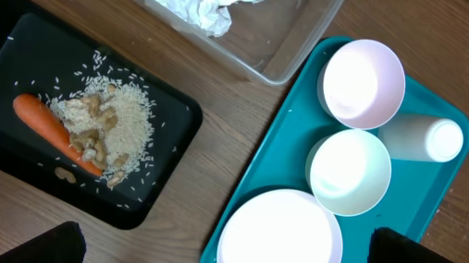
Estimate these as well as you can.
**Would the small white cup near (349,160) go between two walls 70 mm apart? True or false?**
False.

**depth of the black tray near (26,48)
Measure in mm. Reply in plain English.**
In camera coordinates, the black tray near (26,48) has a depth of 370 mm.

**Judging from the image, how far is the small white cup near (349,160) from the black tray near (26,48)? Measure in mm. Reply in plain English.**
The black tray near (26,48) lies at a distance from the small white cup near (349,160) of about 457 mm.

